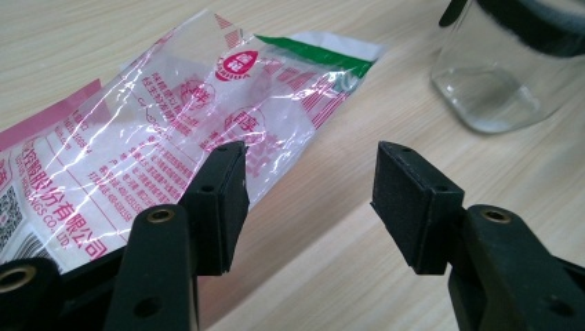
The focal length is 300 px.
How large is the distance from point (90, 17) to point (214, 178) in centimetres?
28.9

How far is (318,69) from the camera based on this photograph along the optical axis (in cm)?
16.1

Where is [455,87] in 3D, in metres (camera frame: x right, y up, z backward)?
(0.115, 0.055, -0.210)

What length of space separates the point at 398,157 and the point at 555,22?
124 mm

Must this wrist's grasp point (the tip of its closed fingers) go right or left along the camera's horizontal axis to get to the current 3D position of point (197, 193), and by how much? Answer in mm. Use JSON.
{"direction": "left", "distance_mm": 31}

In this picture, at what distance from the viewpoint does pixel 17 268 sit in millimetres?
54

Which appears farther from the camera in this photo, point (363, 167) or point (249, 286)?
point (363, 167)

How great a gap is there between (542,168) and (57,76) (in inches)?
13.86

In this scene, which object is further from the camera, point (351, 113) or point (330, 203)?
point (351, 113)

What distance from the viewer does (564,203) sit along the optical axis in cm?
18.2

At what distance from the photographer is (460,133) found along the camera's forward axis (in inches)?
8.26

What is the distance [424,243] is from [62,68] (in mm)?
279

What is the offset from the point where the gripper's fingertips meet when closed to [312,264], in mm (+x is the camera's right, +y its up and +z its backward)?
(1, -50, -46)

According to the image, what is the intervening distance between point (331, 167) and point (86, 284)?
149 millimetres

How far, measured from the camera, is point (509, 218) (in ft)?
0.230

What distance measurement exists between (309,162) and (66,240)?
13.2cm

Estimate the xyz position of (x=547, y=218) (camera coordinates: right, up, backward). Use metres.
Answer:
(0.151, -0.032, -0.177)

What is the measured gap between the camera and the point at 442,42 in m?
0.267

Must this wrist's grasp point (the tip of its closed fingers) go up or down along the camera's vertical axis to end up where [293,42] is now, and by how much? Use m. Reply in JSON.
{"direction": "up", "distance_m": 0.077}

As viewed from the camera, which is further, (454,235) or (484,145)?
(484,145)

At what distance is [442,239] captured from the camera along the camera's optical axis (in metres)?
0.077

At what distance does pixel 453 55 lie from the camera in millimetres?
206

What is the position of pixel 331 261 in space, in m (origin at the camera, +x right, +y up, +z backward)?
(0.021, -0.051, -0.159)

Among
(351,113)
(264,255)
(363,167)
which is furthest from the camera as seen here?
(351,113)

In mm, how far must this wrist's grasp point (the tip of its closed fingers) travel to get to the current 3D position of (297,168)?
78

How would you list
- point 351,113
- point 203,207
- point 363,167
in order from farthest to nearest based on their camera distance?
point 351,113
point 363,167
point 203,207

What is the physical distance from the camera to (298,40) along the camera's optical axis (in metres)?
0.181
